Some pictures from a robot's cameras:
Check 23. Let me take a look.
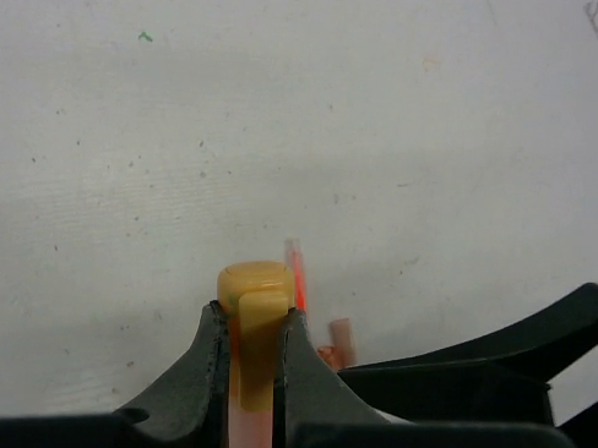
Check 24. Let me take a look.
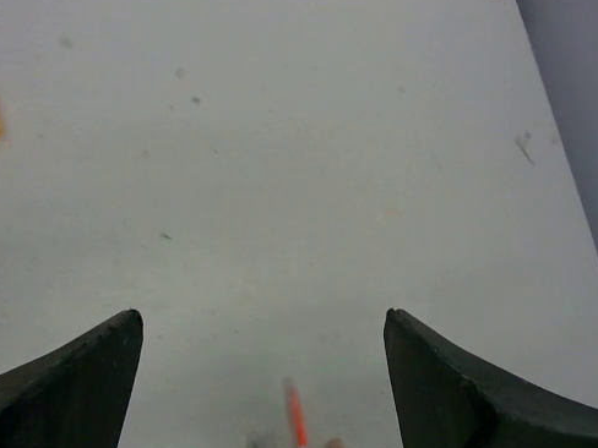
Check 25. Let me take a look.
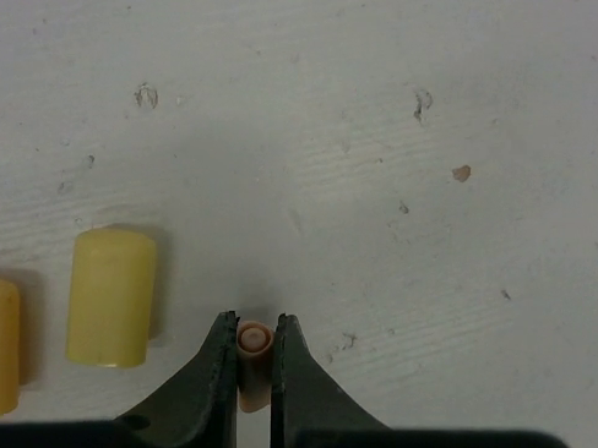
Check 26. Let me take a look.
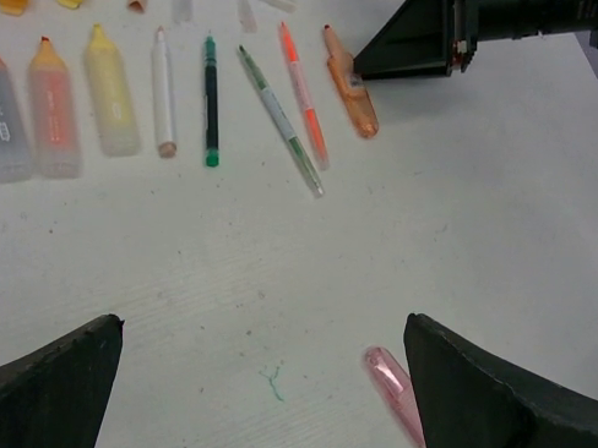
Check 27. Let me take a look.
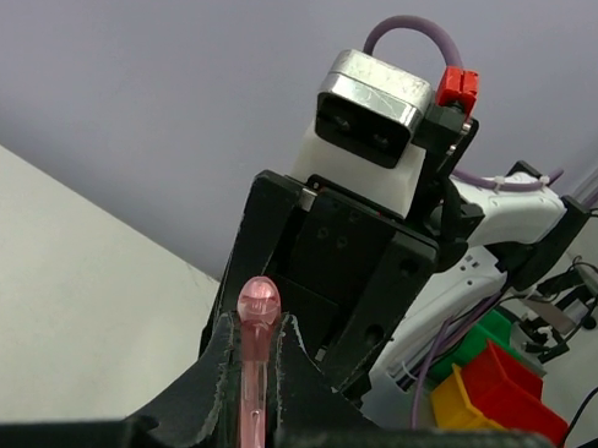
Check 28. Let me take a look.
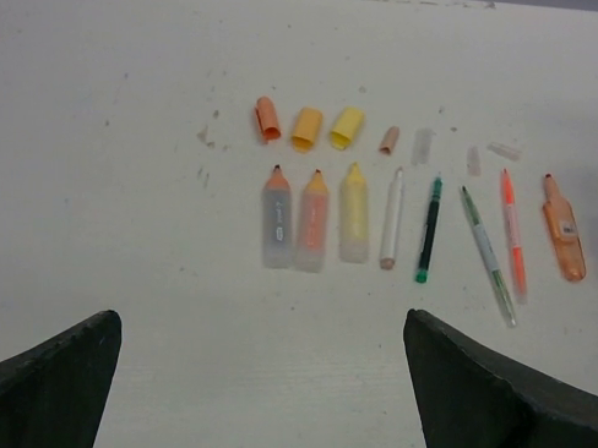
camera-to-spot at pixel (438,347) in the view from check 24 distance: 0.109 m
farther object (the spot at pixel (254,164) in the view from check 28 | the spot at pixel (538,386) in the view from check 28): the spot at pixel (254,164) in the view from check 28
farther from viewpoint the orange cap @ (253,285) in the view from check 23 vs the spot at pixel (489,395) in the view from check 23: the spot at pixel (489,395) in the view from check 23
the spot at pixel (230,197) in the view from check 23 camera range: 0.297 m
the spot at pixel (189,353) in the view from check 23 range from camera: 0.107 m
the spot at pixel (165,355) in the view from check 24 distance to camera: 0.346 m
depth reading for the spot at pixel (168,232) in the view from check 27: 0.803 m
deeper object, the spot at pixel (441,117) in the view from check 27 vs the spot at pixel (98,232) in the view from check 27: the spot at pixel (98,232) in the view from check 27
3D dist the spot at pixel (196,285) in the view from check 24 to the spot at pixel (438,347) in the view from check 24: 0.286 m
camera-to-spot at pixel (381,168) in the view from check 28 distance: 0.488 m
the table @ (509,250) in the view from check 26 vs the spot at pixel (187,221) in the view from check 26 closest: the spot at pixel (187,221) in the view from check 26
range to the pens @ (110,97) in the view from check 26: 0.332 m
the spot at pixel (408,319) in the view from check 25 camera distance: 0.167 m
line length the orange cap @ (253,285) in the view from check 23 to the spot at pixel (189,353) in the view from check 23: 0.032 m
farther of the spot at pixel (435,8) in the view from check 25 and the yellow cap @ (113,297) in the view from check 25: the spot at pixel (435,8) in the view from check 25
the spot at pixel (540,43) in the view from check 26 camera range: 0.638 m
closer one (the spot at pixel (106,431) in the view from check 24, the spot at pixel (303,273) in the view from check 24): the spot at pixel (106,431) in the view from check 24
